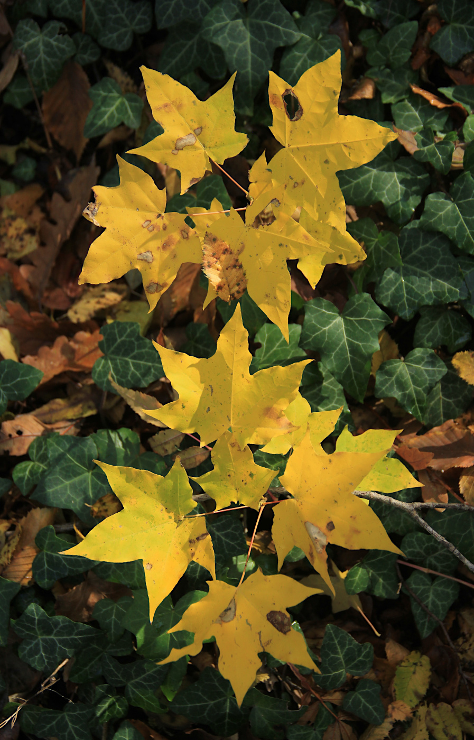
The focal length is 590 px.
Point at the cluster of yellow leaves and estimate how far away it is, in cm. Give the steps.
Pixel: (244, 482)
Edges: (239, 308), (239, 701)
Span in the image = 701 - 308 = 393 px
Real span ~ 22.6 cm
Depth = focal length * real span / span in the image = 590 * 22.6 / 393 = 33.9 cm
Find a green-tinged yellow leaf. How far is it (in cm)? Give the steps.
Pixel: (151, 529)
Edges: (115, 465), (177, 581)
Span in the image = sqrt((177 - 115)**2 + (581 - 465)**2) = 132 px
Real span ~ 7.5 cm
Depth = focal length * real span / span in the image = 590 * 7.5 / 132 = 33.5 cm
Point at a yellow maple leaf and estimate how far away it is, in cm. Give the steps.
Pixel: (318, 140)
Edges: (311, 67), (327, 223)
Span in the image = sqrt((327 - 311)**2 + (223 - 67)**2) = 157 px
Real span ~ 9.4 cm
Depth = focal length * real span / span in the image = 590 * 9.4 / 157 = 35.3 cm
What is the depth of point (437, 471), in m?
0.470
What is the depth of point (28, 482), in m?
0.480
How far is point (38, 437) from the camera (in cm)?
49.2
